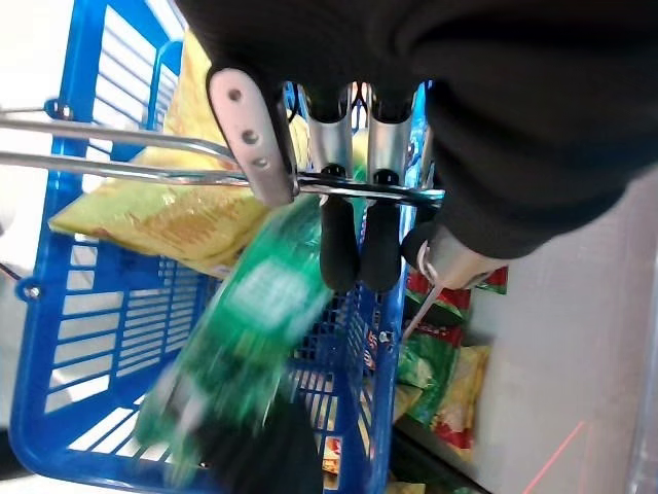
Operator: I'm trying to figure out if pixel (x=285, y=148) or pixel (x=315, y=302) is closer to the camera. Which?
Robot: Pixel (x=285, y=148).
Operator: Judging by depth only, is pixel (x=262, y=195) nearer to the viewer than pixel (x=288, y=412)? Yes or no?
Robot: Yes.
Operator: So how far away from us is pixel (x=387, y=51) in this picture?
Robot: Around 5.9 centimetres.
